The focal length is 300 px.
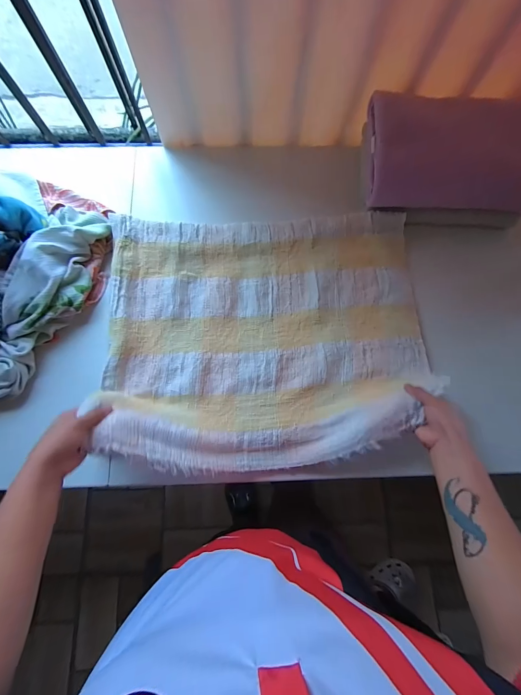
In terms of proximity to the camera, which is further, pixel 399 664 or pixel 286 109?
pixel 286 109

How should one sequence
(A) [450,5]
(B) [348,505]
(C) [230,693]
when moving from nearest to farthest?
(C) [230,693]
(A) [450,5]
(B) [348,505]

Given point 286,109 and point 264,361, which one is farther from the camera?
point 286,109

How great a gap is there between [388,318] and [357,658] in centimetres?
52.1

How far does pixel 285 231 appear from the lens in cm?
62.8

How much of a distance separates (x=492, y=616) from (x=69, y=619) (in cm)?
144.4

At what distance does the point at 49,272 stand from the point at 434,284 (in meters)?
0.890

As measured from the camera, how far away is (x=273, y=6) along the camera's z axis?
0.478m

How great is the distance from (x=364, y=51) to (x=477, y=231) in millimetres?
441

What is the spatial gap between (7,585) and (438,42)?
1011 millimetres

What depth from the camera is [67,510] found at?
1.162 meters

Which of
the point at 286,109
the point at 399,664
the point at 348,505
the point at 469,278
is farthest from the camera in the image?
the point at 348,505

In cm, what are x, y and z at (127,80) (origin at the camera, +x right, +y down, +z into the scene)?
(-26.8, -53.5, 59.4)

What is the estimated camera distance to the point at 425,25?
0.514 meters

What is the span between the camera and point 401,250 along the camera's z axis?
626 millimetres

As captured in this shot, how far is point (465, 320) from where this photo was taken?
0.749m

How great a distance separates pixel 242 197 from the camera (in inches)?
32.64

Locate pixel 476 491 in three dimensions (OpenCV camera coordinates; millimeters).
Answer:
(269, 180, 369)

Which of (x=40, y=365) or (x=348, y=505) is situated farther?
(x=348, y=505)

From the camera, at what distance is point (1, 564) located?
0.310 metres

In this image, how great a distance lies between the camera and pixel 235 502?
1138 millimetres

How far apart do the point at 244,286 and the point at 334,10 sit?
47.3 cm

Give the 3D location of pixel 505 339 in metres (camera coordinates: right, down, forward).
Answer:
(0.568, -0.019, 0.685)
